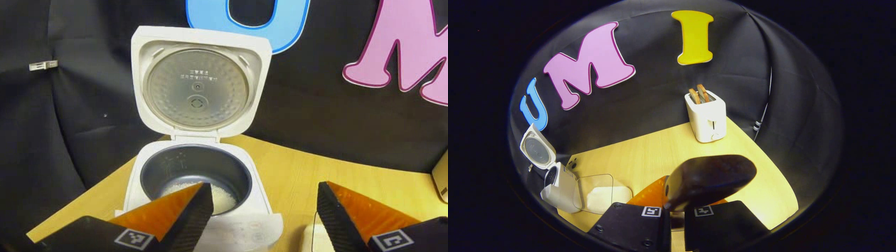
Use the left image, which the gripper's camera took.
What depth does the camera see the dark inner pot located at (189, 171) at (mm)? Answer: 521 mm
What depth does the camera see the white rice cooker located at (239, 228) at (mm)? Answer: 279 mm
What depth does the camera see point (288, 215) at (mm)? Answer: 501 mm
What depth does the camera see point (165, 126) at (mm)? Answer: 471 mm
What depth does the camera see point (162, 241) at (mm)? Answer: 89 mm
